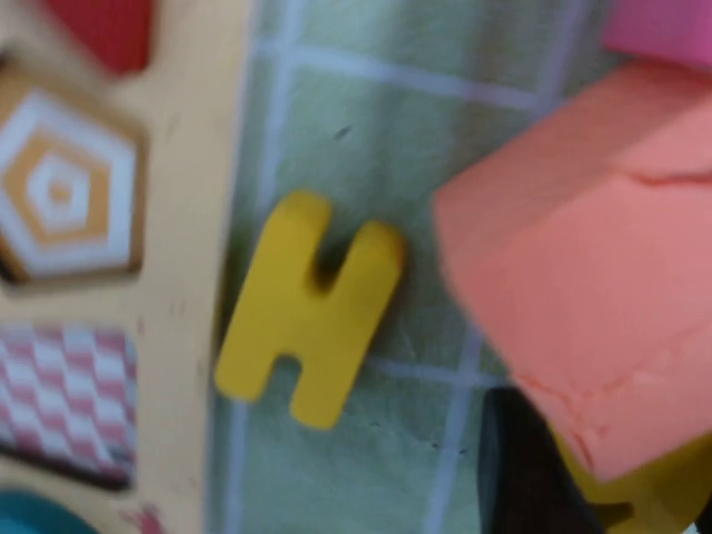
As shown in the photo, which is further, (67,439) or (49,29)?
(67,439)

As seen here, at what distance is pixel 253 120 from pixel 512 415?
6.1 centimetres

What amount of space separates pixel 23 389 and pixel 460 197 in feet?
0.294

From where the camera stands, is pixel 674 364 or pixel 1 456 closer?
pixel 674 364

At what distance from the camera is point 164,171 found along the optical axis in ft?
0.343

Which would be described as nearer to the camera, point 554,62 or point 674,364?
point 674,364

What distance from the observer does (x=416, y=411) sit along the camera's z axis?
12.3cm

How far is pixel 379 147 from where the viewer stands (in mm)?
106

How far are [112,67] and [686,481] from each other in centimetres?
10.9

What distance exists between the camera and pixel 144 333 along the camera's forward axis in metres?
0.115

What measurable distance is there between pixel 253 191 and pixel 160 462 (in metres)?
0.053

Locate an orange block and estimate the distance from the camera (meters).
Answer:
(579, 279), 0.075 meters

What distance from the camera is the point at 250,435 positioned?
0.128 m

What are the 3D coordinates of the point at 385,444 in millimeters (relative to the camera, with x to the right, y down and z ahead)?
(5, 32, 126)

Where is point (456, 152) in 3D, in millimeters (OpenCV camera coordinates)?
(15, -19, 105)

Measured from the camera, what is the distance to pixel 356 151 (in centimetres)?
10.7

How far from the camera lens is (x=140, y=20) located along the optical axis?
93 millimetres

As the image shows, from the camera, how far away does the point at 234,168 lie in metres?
0.106
